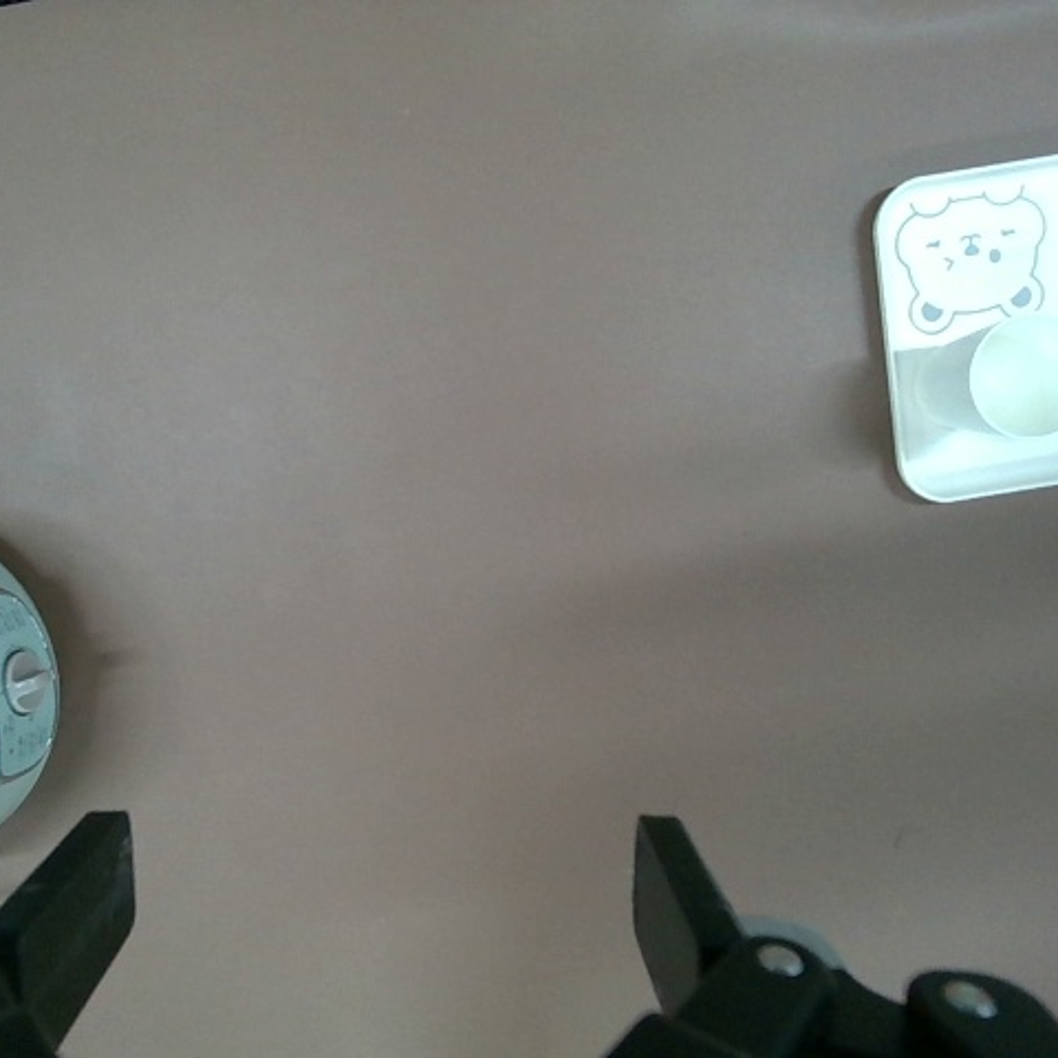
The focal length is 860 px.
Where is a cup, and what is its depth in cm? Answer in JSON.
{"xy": [1015, 380], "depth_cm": 51.6}
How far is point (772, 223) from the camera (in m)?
0.584
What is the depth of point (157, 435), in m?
0.600
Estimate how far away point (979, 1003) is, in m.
0.095
